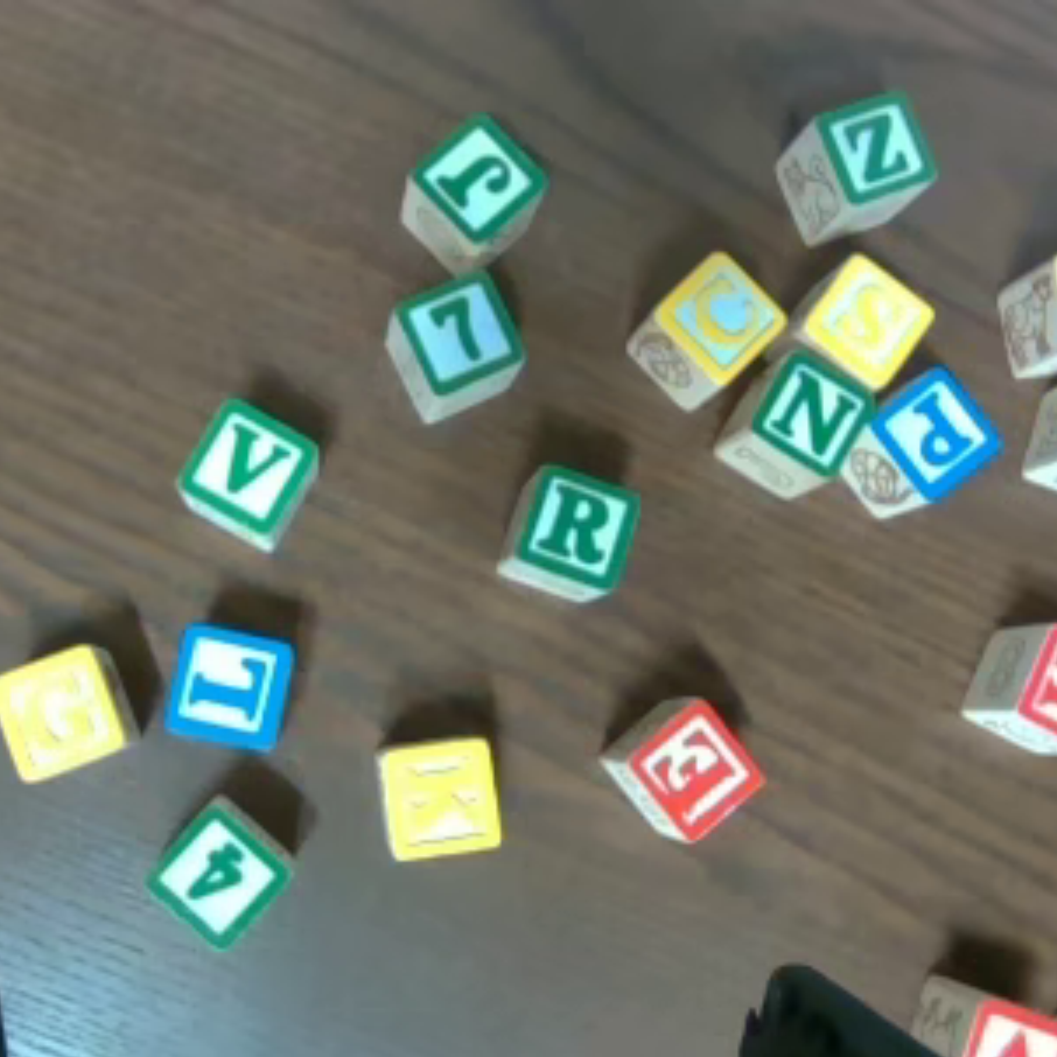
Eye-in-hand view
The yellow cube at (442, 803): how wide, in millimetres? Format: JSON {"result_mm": 30}
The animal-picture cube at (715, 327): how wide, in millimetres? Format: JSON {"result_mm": 39}
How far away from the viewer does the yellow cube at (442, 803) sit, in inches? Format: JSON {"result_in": 12.4}
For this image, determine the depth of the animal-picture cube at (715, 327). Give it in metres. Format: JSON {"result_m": 0.328}
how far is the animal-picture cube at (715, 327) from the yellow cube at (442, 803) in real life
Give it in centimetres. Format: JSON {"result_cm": 15.7}
